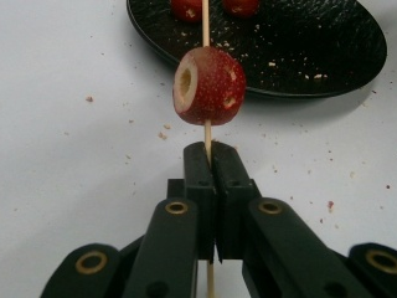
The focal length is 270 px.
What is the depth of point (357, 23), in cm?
23.0
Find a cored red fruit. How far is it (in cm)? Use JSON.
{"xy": [209, 87], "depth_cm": 8.0}
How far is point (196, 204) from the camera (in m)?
0.08
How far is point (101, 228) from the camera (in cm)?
12.8
